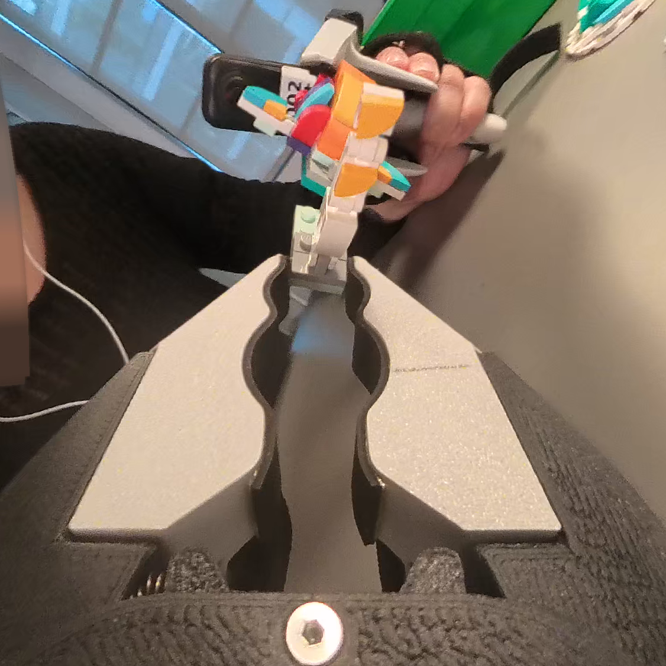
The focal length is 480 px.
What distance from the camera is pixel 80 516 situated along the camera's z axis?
0.067 meters

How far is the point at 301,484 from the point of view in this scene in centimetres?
27.3

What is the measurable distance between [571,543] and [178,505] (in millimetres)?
53

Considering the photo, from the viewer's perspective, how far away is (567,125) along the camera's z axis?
0.787 ft

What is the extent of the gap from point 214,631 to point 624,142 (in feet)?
0.728

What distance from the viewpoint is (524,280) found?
0.656 feet

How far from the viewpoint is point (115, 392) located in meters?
0.087

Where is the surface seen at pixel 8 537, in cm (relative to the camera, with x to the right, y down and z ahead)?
(-4.3, 2.7, 6.4)

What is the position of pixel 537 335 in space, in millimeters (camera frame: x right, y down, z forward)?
(74, 0, 176)

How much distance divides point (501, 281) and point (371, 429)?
0.507ft

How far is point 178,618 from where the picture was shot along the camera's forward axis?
53 millimetres

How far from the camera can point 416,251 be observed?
32.3 cm

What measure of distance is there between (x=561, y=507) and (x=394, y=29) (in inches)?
15.77

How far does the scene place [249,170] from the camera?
3.309 m

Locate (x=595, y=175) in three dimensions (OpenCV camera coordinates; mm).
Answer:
(109, -66, 197)

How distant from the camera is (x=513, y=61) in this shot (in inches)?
12.67
